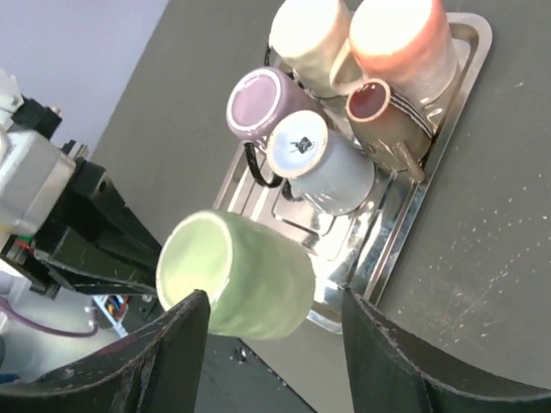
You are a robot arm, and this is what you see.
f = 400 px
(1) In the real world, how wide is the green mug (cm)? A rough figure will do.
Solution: 8 centimetres
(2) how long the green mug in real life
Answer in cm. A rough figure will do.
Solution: 11 centimetres
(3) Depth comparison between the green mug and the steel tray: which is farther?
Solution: the steel tray
